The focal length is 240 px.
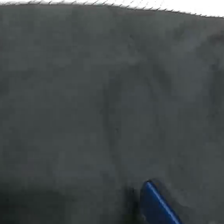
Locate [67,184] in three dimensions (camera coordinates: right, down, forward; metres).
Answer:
(-0.023, 0.039, 0.126)

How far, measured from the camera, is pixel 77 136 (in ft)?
0.472

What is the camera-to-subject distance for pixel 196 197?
14.7cm

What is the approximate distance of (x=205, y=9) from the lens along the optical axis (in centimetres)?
43.5

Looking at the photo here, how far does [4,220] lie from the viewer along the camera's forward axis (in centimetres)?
10.5

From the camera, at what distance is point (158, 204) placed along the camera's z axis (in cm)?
10.5

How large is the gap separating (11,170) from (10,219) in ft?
0.089

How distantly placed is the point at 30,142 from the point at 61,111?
0.030 metres

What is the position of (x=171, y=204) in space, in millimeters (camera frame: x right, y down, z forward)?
(29, 40, 101)

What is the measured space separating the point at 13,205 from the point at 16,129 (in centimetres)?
4.6

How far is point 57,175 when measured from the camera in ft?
0.414

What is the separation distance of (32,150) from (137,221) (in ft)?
0.244

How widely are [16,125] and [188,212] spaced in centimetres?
10.6

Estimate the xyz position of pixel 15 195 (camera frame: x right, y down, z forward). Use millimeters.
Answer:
(-49, 44, 113)

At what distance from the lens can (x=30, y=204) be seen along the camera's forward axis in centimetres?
11.4

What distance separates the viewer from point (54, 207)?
0.118 metres

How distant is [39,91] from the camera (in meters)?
0.152
